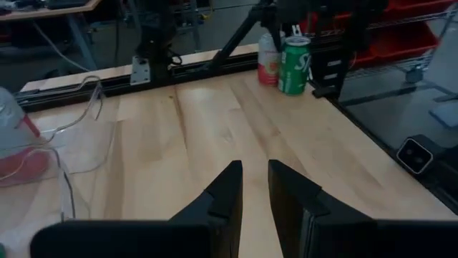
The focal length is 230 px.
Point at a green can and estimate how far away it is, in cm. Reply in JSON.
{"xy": [293, 64], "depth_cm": 50.4}
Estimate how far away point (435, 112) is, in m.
1.82
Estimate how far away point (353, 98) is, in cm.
195.0
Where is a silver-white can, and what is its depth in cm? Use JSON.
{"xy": [268, 61], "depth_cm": 53.7}
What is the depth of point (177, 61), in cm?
68.7
